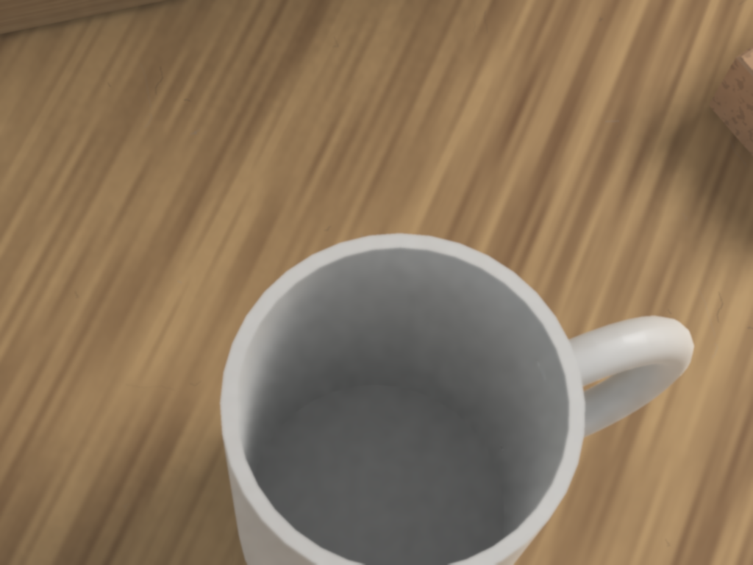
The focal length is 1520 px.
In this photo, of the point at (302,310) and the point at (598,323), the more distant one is the point at (598,323).
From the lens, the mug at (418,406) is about 38.5 centimetres away.
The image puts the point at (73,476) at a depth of 37.8 centimetres.
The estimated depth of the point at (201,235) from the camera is 40.2 centimetres.
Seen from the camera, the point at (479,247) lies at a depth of 40.5 centimetres.
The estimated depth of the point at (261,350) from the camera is 30.7 centimetres.
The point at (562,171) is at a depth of 41.4 centimetres.
